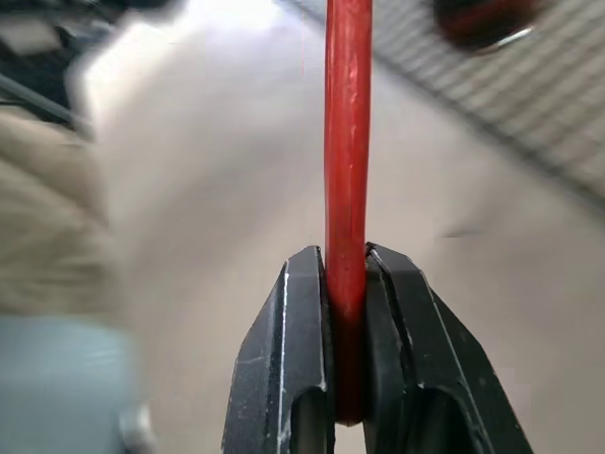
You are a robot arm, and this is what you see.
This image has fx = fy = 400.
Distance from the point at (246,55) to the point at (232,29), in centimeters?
Approximately 5.5 centimeters.

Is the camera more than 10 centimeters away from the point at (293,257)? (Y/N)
N

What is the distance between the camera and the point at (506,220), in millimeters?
The depth is 165 millimeters.

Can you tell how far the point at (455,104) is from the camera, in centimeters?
Close to 20.6 centimeters.

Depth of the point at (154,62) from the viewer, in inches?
Its depth is about 17.3 inches.

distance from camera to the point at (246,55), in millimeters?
That's 339 millimeters.

